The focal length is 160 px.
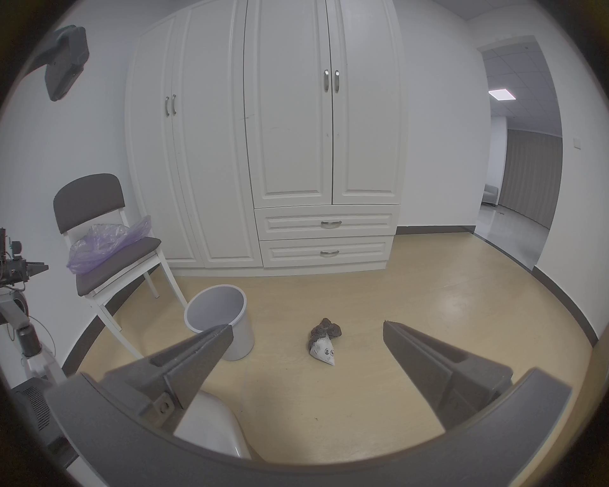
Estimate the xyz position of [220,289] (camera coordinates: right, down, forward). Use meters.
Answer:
(-0.334, 0.181, 0.599)

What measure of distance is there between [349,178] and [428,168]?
3.689 ft

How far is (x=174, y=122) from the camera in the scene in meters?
0.572

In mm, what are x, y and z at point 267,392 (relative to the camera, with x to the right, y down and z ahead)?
(-125, 512, 438)

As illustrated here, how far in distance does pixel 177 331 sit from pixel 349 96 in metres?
1.380

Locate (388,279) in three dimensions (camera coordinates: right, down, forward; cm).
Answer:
(53.1, 22.3, 95.8)

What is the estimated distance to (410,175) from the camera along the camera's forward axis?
1.276 metres

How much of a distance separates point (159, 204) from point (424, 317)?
157.7cm

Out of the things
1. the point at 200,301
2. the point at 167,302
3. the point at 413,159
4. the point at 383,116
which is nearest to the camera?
the point at 200,301

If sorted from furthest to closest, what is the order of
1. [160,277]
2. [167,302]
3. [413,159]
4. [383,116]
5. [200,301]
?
[413,159] → [160,277] → [167,302] → [383,116] → [200,301]

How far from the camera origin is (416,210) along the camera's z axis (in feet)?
4.684

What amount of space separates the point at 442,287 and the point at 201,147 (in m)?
1.573

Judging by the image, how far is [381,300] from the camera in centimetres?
80.6

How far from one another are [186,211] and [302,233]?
2.200ft

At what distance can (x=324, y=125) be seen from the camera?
64.8 cm

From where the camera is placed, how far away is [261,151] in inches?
27.12

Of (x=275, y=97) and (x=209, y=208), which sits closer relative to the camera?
(x=275, y=97)

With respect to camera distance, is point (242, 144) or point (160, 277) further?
point (160, 277)

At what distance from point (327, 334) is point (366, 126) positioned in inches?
36.69

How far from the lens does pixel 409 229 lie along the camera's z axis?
1504 mm

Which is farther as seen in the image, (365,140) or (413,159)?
(413,159)

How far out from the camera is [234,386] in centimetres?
44.8

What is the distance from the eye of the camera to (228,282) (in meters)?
0.986
